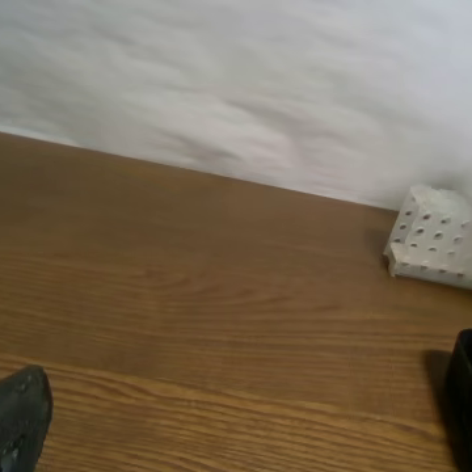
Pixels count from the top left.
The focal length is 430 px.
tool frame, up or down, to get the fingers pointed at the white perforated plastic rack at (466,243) down
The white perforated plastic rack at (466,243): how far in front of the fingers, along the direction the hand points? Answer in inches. 13.9 in
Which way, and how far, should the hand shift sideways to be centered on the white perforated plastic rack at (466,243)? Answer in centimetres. right by 20.8 cm
